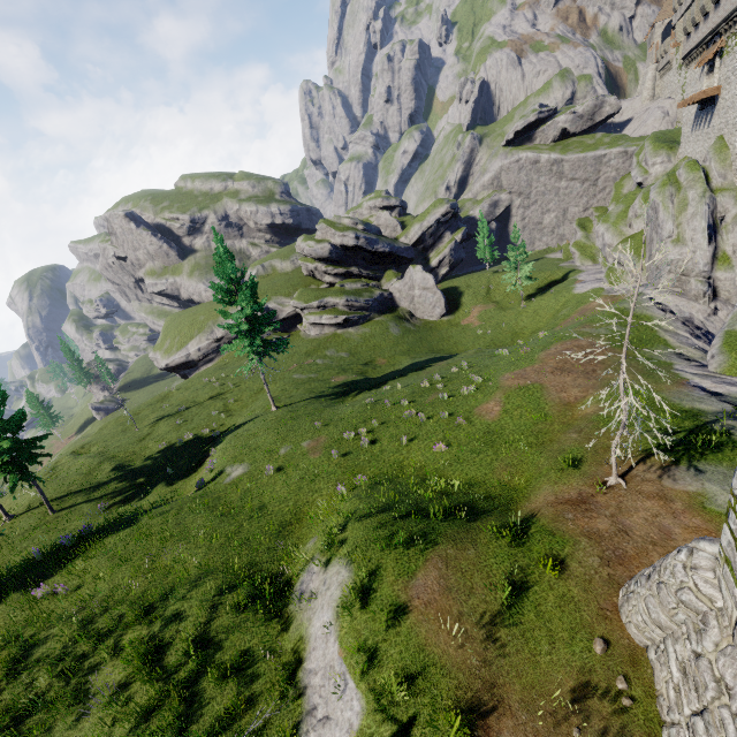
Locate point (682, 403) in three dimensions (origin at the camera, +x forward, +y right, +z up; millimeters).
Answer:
(16938, 14423, -1614)

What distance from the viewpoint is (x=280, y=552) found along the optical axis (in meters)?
16.7

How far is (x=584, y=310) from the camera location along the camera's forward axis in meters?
37.7

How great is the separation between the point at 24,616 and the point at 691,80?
66.9 meters

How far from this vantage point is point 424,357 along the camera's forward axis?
1716 inches

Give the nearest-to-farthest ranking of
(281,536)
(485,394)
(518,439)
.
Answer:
(281,536)
(518,439)
(485,394)

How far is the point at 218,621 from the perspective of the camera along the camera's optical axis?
13.6 metres

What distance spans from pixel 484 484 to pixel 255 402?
27.3m

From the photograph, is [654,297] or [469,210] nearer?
[654,297]

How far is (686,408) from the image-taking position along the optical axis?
54.2 feet

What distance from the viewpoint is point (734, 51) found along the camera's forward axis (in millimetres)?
28297

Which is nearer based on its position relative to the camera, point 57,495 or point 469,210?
point 57,495

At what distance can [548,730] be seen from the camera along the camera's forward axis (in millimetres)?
7855

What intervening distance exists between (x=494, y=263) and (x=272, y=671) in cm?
7232

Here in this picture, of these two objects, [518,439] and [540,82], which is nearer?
[518,439]

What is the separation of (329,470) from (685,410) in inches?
686

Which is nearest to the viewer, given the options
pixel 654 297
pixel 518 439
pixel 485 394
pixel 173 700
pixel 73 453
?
pixel 173 700

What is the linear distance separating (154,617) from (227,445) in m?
14.4

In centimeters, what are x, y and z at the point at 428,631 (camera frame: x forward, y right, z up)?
(996, 163, -711)

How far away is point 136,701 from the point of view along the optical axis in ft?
37.1

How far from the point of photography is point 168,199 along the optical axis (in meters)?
76.6

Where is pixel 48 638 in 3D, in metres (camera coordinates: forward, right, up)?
(14.77, -12.81, -10.83)

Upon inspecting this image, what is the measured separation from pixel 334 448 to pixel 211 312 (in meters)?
46.7
